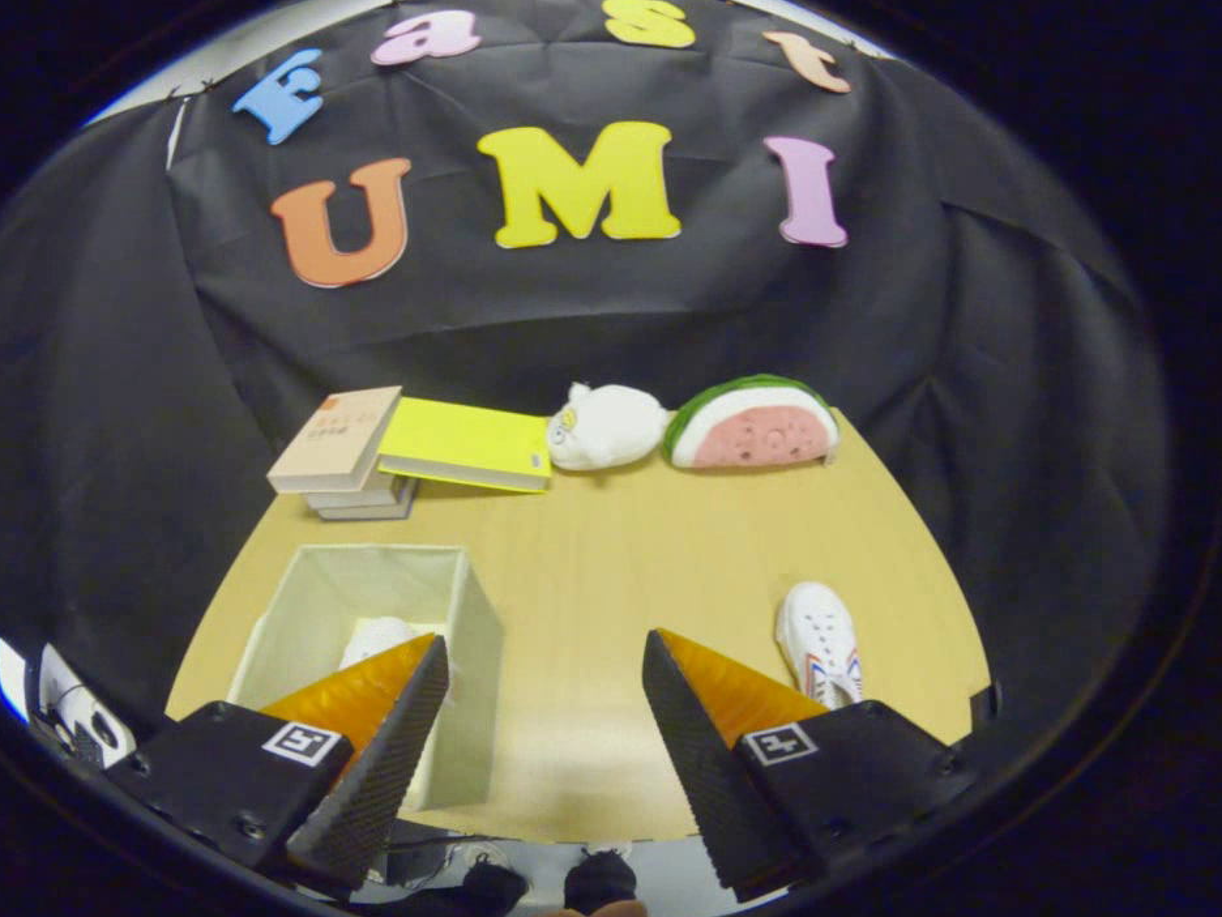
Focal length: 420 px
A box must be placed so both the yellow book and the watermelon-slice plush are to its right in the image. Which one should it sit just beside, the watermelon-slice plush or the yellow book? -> The yellow book
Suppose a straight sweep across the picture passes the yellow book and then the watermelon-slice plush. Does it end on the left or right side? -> Right
